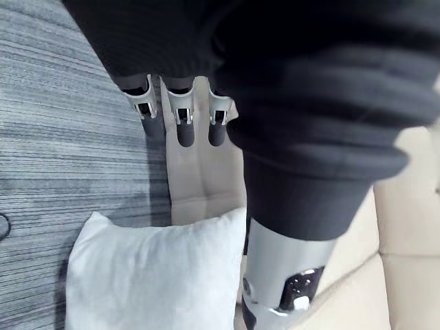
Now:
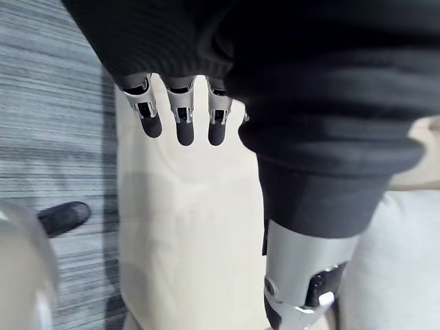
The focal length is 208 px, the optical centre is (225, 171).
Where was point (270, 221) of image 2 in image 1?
on the gripper
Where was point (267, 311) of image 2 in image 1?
on the gripper
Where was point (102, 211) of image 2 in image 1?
[148, 194]
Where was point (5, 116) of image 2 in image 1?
[56, 97]
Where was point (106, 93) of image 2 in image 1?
hidden
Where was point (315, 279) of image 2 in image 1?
on the gripper
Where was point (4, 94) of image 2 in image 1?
[52, 74]
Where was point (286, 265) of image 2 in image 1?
on the gripper
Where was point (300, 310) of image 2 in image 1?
on the gripper
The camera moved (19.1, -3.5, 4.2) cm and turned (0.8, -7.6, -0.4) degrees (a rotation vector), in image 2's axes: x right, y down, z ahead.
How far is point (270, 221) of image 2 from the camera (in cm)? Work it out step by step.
Match in image 1: it moves with the camera, so can't triangulate
Depth by eye ≈ 7.5 cm
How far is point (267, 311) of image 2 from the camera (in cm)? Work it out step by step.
Match in image 1: it moves with the camera, so can't triangulate
Depth by eye ≈ 9.0 cm
